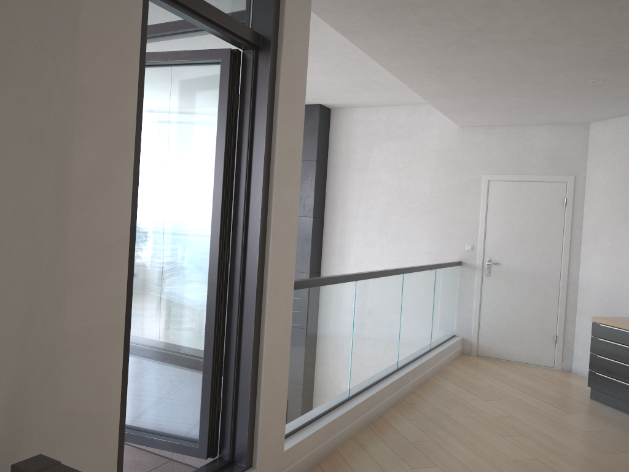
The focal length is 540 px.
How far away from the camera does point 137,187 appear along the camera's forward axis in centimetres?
194

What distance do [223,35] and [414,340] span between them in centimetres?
353

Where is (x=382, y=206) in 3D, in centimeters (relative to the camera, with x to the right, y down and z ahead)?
(88, -37, 698)

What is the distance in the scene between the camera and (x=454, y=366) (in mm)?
5842

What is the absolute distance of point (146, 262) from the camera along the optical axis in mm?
2826

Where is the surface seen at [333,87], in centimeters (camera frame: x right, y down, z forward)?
(21, -169, 621)

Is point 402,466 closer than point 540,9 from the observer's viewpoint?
No

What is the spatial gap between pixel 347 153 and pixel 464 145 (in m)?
1.53

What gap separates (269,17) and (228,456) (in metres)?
2.16

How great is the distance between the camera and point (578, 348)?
5.84 m

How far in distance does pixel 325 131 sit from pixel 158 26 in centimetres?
430

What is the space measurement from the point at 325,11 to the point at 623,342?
11.9 ft

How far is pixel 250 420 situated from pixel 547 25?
2.82m

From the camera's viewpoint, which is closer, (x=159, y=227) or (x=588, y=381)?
(x=159, y=227)

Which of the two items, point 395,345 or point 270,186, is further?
point 395,345

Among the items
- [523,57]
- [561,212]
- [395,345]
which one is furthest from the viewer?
[561,212]

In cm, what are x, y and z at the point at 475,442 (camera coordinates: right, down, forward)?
(111, 142, 373)

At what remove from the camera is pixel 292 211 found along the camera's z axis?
2833 mm

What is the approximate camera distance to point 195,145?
8.97ft

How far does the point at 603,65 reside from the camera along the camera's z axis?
3935 millimetres

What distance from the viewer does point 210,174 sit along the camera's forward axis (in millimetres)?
2706

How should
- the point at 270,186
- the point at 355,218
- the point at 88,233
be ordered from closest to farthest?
the point at 88,233, the point at 270,186, the point at 355,218

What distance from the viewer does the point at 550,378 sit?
560 cm
